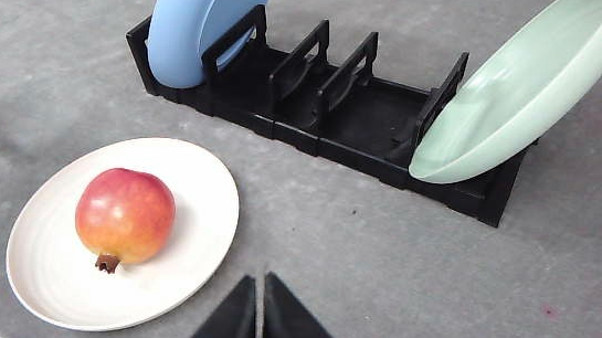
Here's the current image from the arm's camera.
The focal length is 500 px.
Which lies at a shorter distance from the camera: the pomegranate or the white plate? Answer: The pomegranate
What's the depth of the grey table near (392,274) in this frame? Answer: 15.4 inches
Say how far the pomegranate near (125,217) is from the white plate near (194,190). Answer: 4.0 inches
